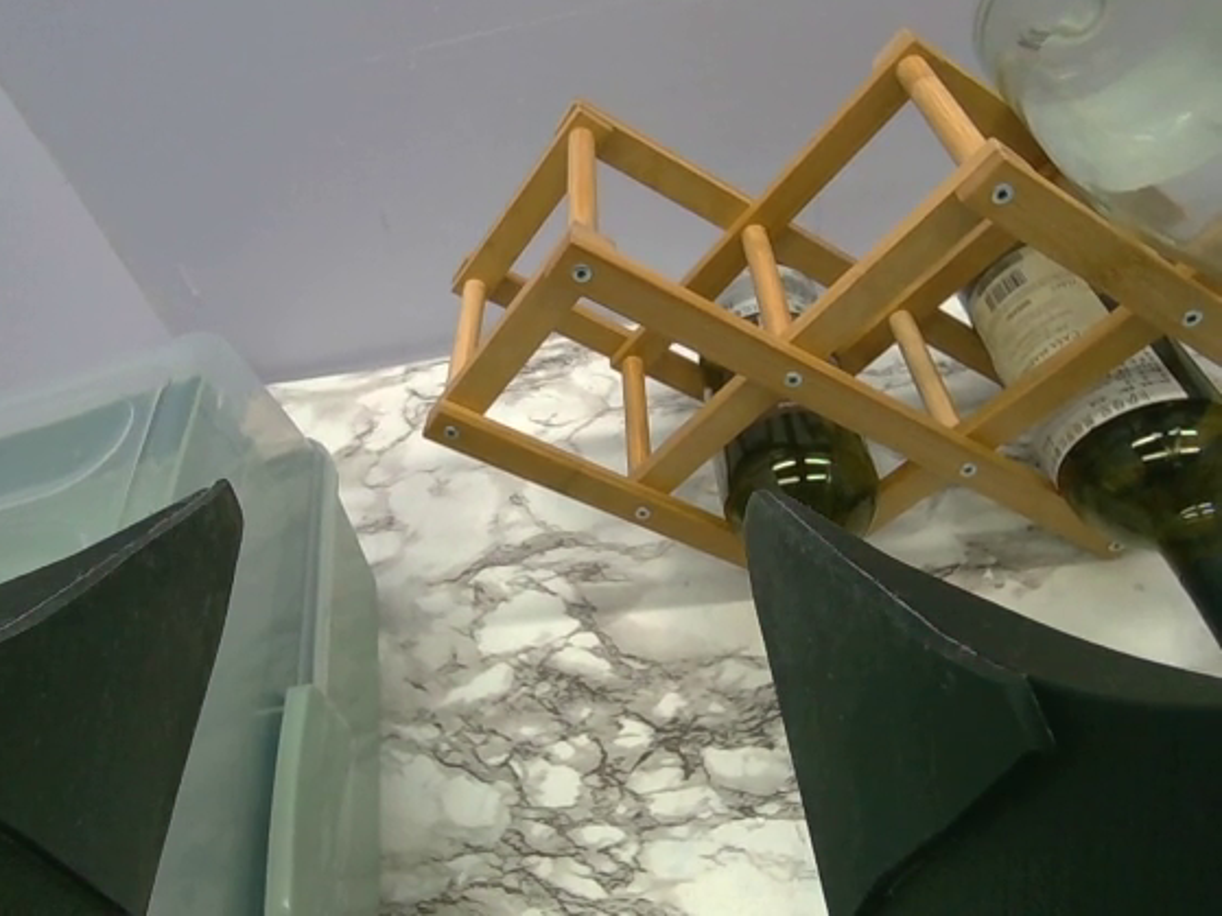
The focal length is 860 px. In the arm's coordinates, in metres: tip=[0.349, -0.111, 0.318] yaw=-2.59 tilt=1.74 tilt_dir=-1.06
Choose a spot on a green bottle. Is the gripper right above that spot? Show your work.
Green bottle: at (1148, 468)
Spot straight below the gripper: below the image
Gap right in the image ≈ 0.225 m
Gap up in the image ≈ 0.149 m
Image right, in the arm's axes = (cos(yaw), sin(yaw)) = (cos(-2.59), sin(-2.59)) = (-0.852, -0.524)
Image up, in the arm's axes = (-sin(yaw), cos(yaw)) = (0.524, -0.852)
Move = gap right × image right + gap up × image up = 0.225 × (-0.852, -0.524) + 0.149 × (0.524, -0.852) = (-0.114, -0.245) m
New position = tip + move = (0.349, -0.111) + (-0.114, -0.245) = (0.235, -0.356) m
Length of the move = √((-0.114)² + (-0.245)²) = 0.270 m
Lined up (within 0.02 m)? 0.270 ≥ 0.02, so no
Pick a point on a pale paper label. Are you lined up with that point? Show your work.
Pale paper label: at (1032, 311)
Spot straight below the gripper: below the image
Gap right in the image ≈ 0.220 m
Gap up in the image ≈ 0.247 m
Image right, in the arm's axes = (cos(yaw), sin(yaw)) = (cos(-2.59), sin(-2.59)) = (-0.852, -0.524)
Image up, in the arm's axes = (-sin(yaw), cos(yaw)) = (0.524, -0.852)
Move = gap right × image right + gap up × image up = 0.220 × (-0.852, -0.524) + 0.247 × (0.524, -0.852) = (-0.058, -0.326) m
New position = tip + move = (0.349, -0.111) + (-0.058, -0.326) = (0.291, -0.437) m
Length of the move = √((-0.058)² + (-0.326)²) = 0.331 m
Lined up (within 0.02 m)? 0.331 ≥ 0.02, so no
